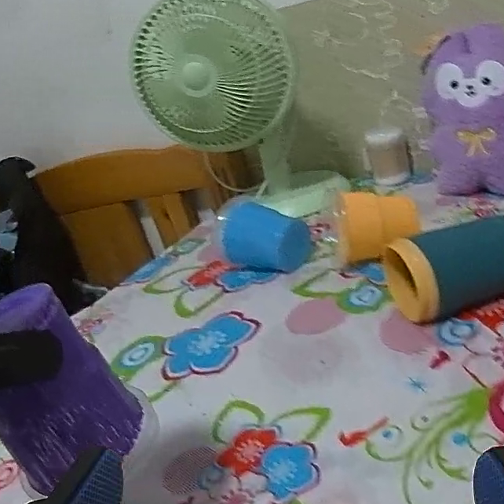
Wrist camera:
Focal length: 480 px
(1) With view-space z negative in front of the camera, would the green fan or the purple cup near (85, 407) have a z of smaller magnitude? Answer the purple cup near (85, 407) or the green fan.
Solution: the purple cup
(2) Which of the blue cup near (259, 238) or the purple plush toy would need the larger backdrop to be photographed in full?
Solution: the purple plush toy
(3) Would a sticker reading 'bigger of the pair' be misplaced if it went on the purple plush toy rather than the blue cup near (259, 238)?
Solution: no
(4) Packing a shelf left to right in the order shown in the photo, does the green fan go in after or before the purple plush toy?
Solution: before
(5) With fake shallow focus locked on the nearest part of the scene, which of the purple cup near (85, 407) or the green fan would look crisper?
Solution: the purple cup
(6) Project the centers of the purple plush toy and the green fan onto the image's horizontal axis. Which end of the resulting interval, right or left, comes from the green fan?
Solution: left
